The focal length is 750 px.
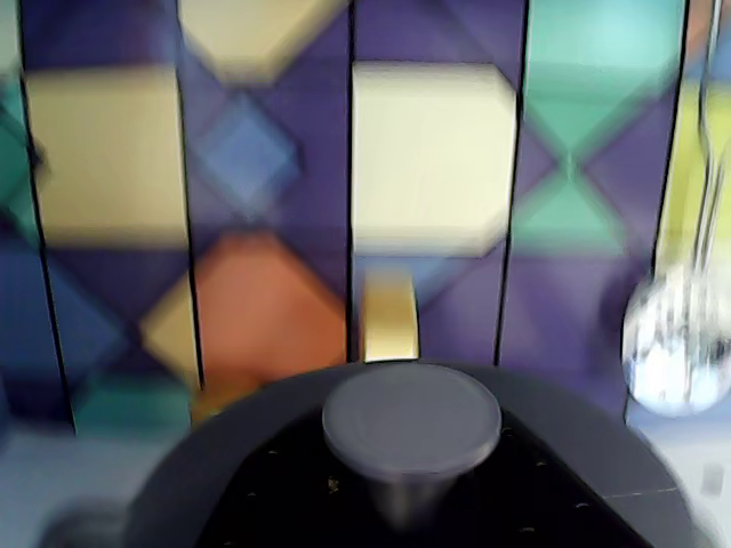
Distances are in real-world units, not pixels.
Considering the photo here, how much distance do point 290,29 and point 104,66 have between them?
2.46 inches

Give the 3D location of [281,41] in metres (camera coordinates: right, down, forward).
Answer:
(-0.035, -0.073, 0.236)

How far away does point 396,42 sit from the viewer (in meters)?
0.237

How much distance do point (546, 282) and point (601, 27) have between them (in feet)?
0.293

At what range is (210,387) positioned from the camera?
0.916 ft

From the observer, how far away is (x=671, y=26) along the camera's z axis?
0.236 m

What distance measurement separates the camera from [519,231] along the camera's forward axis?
0.855 ft

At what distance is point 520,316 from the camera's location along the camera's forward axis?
0.893 ft

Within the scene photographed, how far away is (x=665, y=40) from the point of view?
238 millimetres

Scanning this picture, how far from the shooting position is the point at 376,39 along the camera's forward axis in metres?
0.237

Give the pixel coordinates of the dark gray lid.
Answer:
[217,464]

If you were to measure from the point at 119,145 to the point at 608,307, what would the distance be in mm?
181

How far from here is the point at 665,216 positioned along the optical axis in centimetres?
25.8

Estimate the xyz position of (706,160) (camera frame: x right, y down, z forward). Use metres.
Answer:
(0.108, -0.038, 0.251)

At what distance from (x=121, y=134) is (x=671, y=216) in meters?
0.190
